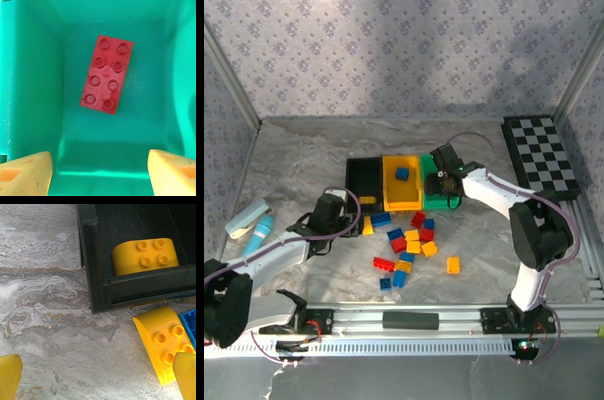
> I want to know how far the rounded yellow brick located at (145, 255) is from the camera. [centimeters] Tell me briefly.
The rounded yellow brick located at (145, 255) sits about 14.4cm away.
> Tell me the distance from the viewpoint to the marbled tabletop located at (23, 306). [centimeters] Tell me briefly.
That's 14.7cm.
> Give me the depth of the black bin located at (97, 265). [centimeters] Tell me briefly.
Close to 10.2cm.
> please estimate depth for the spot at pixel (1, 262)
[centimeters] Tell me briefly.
15.6cm, roughly.
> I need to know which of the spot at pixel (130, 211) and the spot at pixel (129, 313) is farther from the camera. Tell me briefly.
The spot at pixel (130, 211), it's more distant.
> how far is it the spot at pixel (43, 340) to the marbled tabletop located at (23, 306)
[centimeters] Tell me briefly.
Close to 3.7cm.
